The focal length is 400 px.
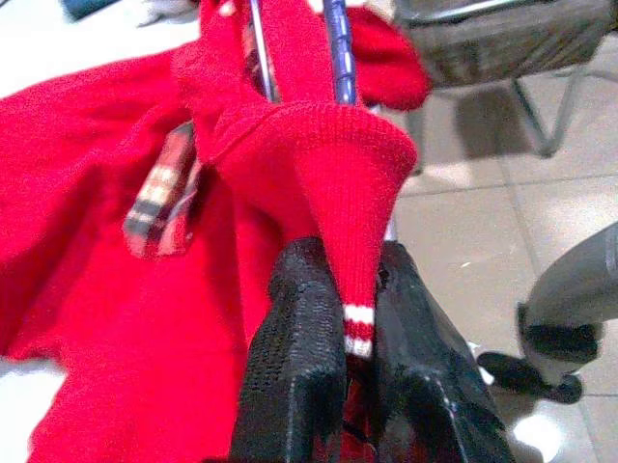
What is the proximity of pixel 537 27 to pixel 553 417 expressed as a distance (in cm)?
76.3

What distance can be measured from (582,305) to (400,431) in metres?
0.47

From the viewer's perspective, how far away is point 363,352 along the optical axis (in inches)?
2.53

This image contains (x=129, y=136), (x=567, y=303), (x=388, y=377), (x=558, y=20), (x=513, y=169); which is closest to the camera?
(x=388, y=377)

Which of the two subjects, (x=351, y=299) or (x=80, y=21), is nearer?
(x=351, y=299)

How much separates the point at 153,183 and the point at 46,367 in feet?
0.36

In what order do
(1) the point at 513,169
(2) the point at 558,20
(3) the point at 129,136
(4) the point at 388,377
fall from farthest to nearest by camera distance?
(1) the point at 513,169 > (2) the point at 558,20 > (3) the point at 129,136 > (4) the point at 388,377

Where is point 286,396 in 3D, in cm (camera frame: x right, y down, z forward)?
(-0.3, 2.2, 5.3)

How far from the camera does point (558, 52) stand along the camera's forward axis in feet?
2.60

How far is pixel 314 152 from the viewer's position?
2.71 inches

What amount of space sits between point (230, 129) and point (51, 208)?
0.613 feet

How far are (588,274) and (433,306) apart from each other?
43.4 cm

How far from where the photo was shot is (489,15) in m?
0.76

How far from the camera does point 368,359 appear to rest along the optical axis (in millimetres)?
64

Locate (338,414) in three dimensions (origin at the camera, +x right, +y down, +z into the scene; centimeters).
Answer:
(0.4, 2.7, 5.8)

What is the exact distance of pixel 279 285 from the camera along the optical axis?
68 mm

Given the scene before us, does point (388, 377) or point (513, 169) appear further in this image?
point (513, 169)

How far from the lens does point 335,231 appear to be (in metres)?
0.07

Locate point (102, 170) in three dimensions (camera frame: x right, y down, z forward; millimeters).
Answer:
(-125, -41, 233)

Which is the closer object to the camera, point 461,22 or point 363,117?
point 363,117

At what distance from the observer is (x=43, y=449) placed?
0.560 feet

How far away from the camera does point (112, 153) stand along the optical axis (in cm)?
23.7

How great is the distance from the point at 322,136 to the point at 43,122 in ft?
0.83
